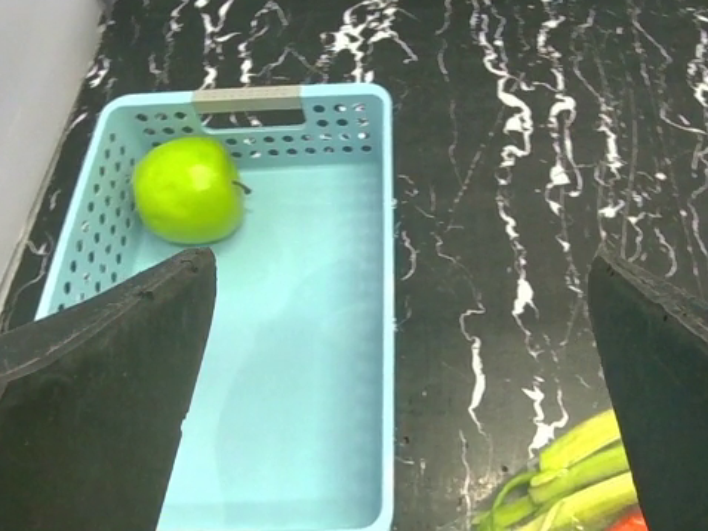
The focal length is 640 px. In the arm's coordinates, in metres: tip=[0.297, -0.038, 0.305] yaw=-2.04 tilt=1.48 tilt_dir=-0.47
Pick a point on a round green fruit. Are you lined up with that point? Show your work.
Round green fruit: at (187, 191)
Spot straight below the gripper: (420, 492)
Error right in the image ≈ -0.156 m
Error up in the image ≈ 0.180 m
Image right, in the arm's axes = (cos(yaw), sin(yaw)) = (cos(-2.04), sin(-2.04)) = (-0.452, -0.892)
Image up, in the arm's axes = (-sin(yaw), cos(yaw)) = (0.892, -0.452)
Move = error right * image right + error up * image up = -0.156 * (-0.452, -0.892) + 0.180 * (0.892, -0.452) = (0.231, 0.058) m
New position = tip + move = (0.297, -0.038) + (0.231, 0.058) = (0.528, 0.020) m
Distance to move = sqrt(0.231^2 + 0.058^2) = 0.238 m
Lined up (within 0.02 m)? 0.238 >= 0.02, so no
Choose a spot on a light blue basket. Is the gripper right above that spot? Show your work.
Light blue basket: at (283, 469)
Spot straight below the gripper: (420, 492)
Error right in the image ≈ -0.085 m
Error up in the image ≈ 0.014 m
Image right, in the arm's axes = (cos(yaw), sin(yaw)) = (cos(-2.04), sin(-2.04)) = (-0.452, -0.892)
Image up, in the arm's axes = (-sin(yaw), cos(yaw)) = (0.892, -0.452)
Move = error right * image right + error up * image up = -0.085 * (-0.452, -0.892) + 0.014 * (0.892, -0.452) = (0.051, 0.069) m
New position = tip + move = (0.297, -0.038) + (0.051, 0.069) = (0.348, 0.031) m
Distance to move = sqrt(0.051^2 + 0.069^2) = 0.086 m
Lined up (within 0.02 m)? 0.086 >= 0.02, so no
